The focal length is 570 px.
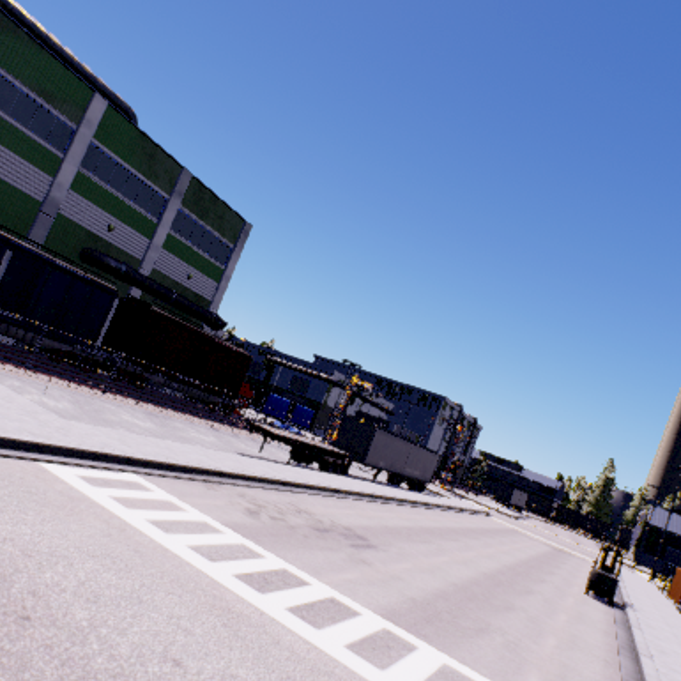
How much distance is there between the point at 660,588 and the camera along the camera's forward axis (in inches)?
1936

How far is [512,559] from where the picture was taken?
27.6 metres

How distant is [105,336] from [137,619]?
29328 millimetres

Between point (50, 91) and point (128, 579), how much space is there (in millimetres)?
29570

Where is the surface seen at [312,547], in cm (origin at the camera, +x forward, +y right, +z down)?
(1330, -73, 485)

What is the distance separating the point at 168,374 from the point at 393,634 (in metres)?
27.5

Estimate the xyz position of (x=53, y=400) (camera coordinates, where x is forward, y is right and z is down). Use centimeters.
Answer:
(1964, -1046, 220)

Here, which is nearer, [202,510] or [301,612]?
[301,612]

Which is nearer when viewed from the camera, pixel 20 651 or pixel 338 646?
pixel 20 651

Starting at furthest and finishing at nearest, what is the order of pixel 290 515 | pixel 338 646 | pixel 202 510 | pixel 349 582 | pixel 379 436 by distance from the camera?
pixel 379 436 → pixel 290 515 → pixel 202 510 → pixel 349 582 → pixel 338 646

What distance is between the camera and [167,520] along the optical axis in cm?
1052

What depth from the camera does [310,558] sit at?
40.2ft

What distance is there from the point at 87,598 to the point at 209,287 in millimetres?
38277

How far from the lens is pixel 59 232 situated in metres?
30.9

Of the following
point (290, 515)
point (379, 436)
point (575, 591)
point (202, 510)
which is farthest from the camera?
point (379, 436)

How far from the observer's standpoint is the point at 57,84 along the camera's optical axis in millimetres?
28652

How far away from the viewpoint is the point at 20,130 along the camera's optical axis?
90.4 feet

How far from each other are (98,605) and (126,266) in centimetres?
3044

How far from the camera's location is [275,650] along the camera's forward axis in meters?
7.04

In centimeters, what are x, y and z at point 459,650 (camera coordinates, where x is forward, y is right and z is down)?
(1025, 201, 543)

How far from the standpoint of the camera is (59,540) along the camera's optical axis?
7.49m

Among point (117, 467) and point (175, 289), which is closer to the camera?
point (117, 467)

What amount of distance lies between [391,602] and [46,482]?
23.1 ft
